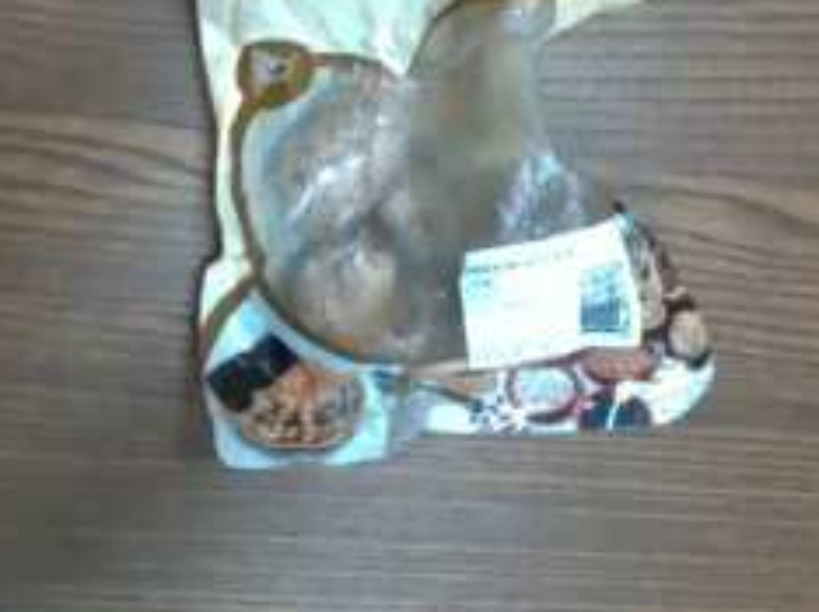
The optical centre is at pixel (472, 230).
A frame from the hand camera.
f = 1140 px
how far is the white label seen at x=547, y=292 from the camera along each axis (x forward, y left, z up)? give three numbers in mm. -> (306, -21, -17)
